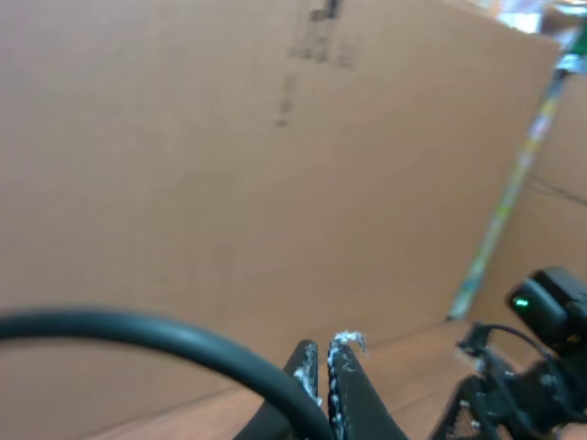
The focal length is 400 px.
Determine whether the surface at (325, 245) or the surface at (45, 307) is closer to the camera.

the surface at (45, 307)

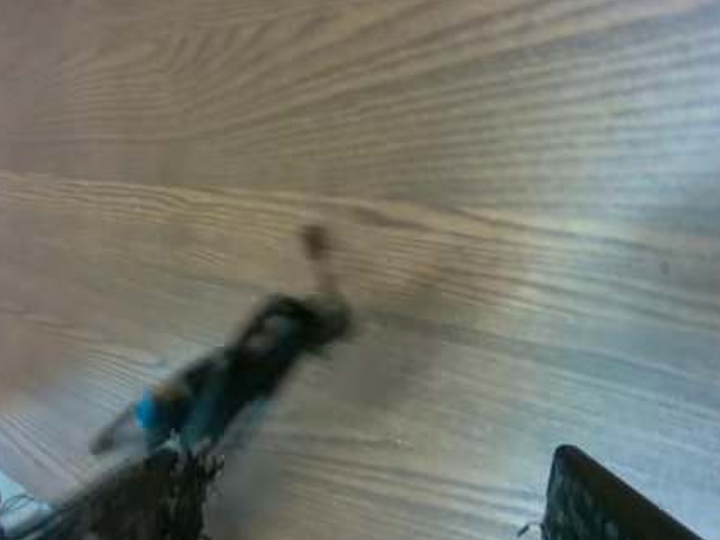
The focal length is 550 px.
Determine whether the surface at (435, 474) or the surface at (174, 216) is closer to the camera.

the surface at (435, 474)

